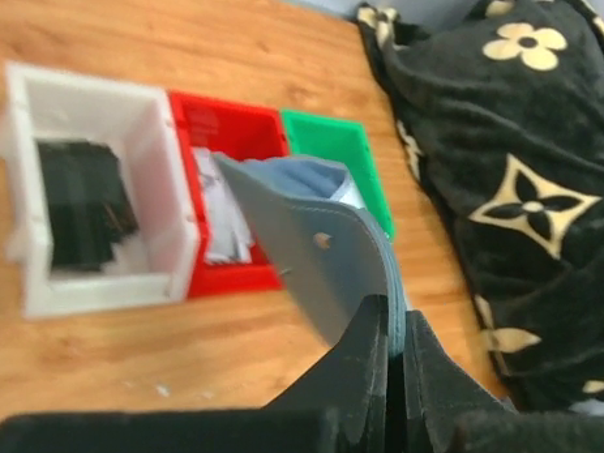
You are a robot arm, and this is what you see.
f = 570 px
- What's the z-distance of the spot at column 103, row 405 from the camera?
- 46.8 cm
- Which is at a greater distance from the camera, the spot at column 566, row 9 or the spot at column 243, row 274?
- the spot at column 566, row 9
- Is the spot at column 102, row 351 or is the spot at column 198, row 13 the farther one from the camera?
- the spot at column 198, row 13
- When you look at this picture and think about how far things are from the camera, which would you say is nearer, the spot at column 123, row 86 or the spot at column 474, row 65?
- the spot at column 123, row 86
